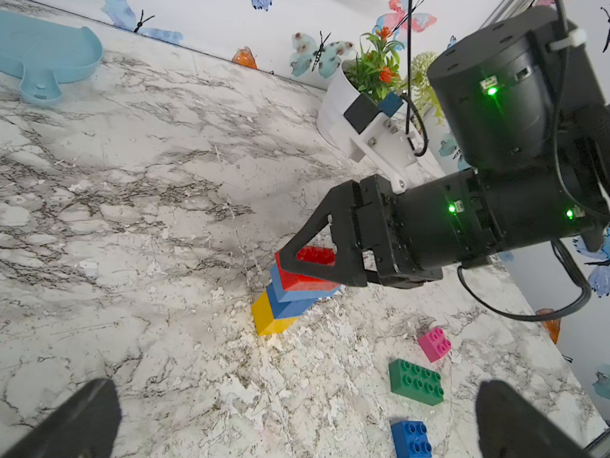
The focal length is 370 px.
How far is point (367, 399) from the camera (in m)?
0.409
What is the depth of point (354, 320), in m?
0.466
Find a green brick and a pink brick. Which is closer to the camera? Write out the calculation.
Green brick: at (415, 383), depth ~ 43.0 cm
Pink brick: at (434, 341), depth ~ 48.6 cm
Compare the depths: 43.0 < 48.6
Closer to the camera: green brick
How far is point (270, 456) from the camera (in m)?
0.329
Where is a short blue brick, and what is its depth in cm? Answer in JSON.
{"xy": [286, 309], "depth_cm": 34.1}
